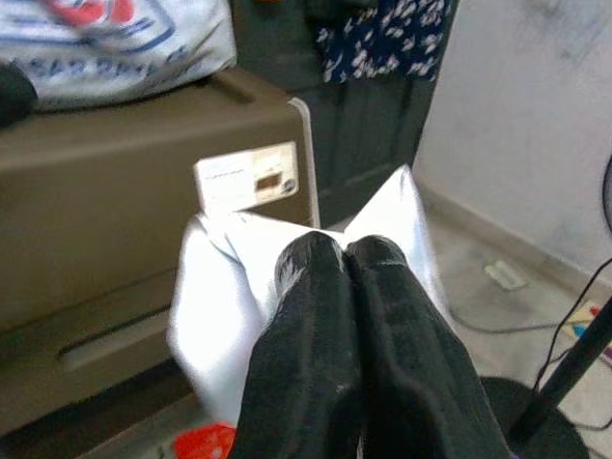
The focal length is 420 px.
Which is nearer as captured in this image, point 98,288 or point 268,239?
point 268,239

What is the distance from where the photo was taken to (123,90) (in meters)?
0.395

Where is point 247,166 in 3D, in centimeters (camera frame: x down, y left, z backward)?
(-5.6, 5.2, -37.6)

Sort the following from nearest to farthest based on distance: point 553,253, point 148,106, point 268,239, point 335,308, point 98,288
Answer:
1. point 335,308
2. point 268,239
3. point 98,288
4. point 148,106
5. point 553,253

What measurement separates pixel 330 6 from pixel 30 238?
801 mm

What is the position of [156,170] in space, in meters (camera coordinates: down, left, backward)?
(-0.046, 0.117, -0.332)

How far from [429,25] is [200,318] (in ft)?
3.772

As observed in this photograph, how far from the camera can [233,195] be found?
0.375 meters

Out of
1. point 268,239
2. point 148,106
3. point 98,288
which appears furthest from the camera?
point 148,106

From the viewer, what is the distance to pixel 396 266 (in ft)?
0.257

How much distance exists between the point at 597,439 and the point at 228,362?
3.537ft

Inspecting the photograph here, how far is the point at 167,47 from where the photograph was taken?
1.300ft

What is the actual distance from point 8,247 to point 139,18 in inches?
8.71

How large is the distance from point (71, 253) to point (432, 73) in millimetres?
1076

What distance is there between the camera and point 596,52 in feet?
3.413

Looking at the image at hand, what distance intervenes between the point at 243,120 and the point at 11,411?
0.290 m

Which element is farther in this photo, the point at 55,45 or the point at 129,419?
the point at 129,419

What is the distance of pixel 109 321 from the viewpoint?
1.115 ft

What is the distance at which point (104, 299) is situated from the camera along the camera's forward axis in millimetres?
333

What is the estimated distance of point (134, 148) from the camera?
320 millimetres

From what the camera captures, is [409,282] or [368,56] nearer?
[409,282]

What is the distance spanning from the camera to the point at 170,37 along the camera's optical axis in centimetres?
39.7

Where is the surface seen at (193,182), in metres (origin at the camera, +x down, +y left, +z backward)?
(-0.038, 0.093, -0.350)
